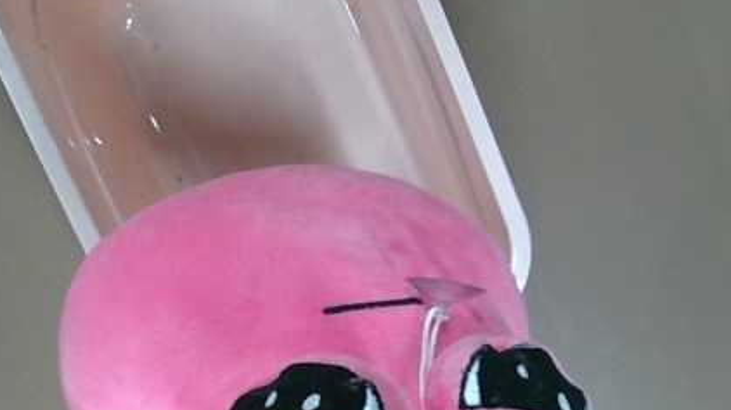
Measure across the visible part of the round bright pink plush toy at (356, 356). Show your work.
Actual size: about 15.5 cm
Edges: (67, 396), (526, 333)
Size in the image = sqrt((526 - 67)^2 + (396 - 333)^2) = 463 px
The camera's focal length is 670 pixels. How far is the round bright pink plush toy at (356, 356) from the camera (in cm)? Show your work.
Distance = focal length * actual size / size in the image = 670 * 15.5 / 463 = 22.4 cm
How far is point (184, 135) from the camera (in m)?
0.49
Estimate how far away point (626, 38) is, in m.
0.51
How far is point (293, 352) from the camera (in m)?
0.21
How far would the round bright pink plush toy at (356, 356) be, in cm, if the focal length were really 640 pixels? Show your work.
Distance = focal length * actual size / size in the image = 640 * 15.5 / 463 = 21.4 cm
